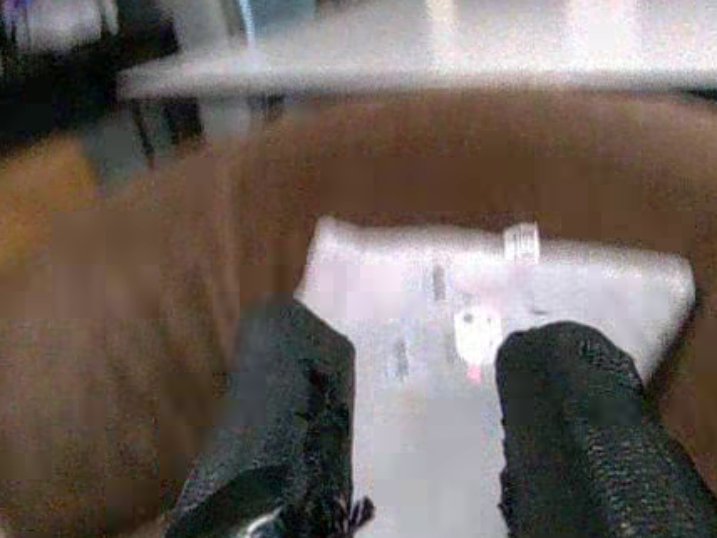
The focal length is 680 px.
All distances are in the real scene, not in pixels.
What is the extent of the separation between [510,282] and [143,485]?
0.42 metres

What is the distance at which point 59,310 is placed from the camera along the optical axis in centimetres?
60.6

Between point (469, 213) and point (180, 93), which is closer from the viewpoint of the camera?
point (469, 213)

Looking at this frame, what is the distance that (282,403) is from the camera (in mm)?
70

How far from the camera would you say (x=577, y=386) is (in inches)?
2.99

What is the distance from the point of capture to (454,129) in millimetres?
532

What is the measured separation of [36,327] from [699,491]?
62.5 centimetres

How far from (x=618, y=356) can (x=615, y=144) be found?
0.41 m

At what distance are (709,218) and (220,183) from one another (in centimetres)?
41.0

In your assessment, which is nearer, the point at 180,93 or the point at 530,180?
the point at 530,180

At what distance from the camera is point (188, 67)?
985mm

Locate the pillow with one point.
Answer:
(491, 310)

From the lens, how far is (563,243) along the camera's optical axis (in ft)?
1.49

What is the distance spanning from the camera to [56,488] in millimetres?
607

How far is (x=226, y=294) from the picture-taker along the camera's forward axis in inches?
23.98

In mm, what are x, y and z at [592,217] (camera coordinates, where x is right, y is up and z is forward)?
(153, 34, 444)

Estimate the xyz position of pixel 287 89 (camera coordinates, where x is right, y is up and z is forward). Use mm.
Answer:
(-83, 207, 790)
